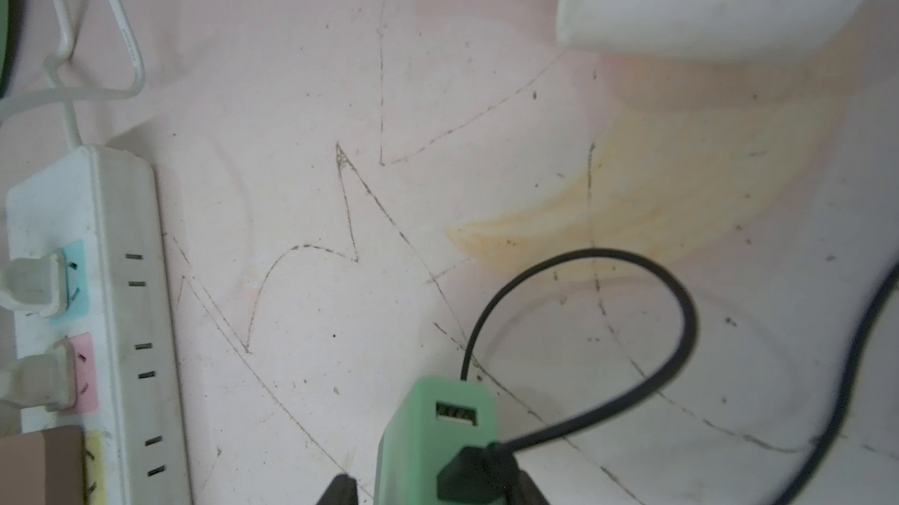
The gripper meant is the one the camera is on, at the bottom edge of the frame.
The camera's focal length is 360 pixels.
From the end effector fingertips to the mint-green plastic charger cube at pixel 412,472 it is 2 centimetres.
